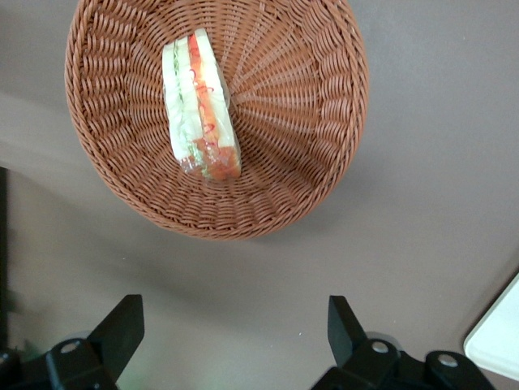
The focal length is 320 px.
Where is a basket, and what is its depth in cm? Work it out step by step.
Position in the image: (290, 57)
Endpoints: (72, 119), (364, 119)
Apparent span = 364 - 72 = 292 px
True span ~ 29.2 cm
Distance = focal length * true span / apparent span = 320 * 29.2 / 292 = 32.0 cm
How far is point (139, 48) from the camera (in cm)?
33.1
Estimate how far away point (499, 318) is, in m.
0.412
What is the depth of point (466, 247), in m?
0.387
